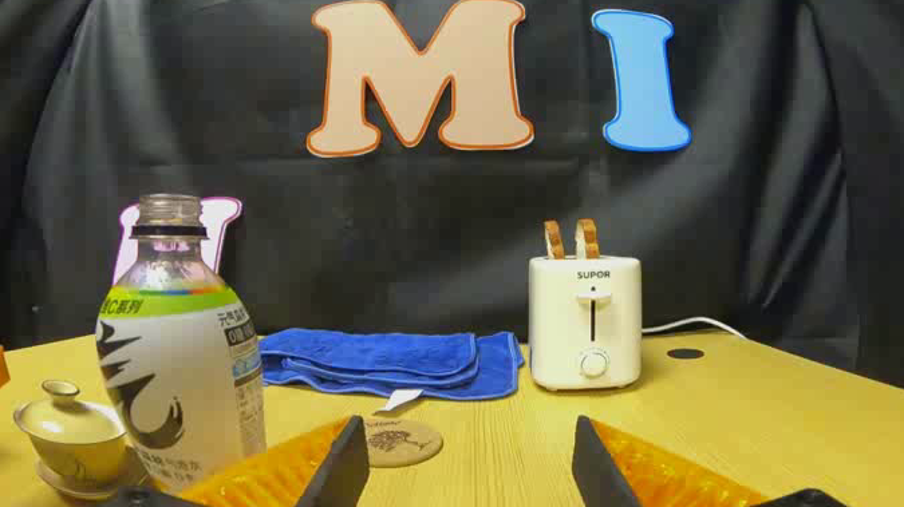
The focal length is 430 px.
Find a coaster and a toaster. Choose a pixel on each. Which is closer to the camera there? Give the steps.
Coaster: pixel (405, 442), depth ≈ 34.3 cm
Toaster: pixel (584, 320), depth ≈ 45.0 cm
Compare the depths: 34.3 < 45.0
Closer to the camera: coaster
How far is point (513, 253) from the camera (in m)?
0.709
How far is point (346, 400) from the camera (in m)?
0.440
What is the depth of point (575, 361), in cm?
45.3
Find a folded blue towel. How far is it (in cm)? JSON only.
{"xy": [389, 360], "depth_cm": 52.9}
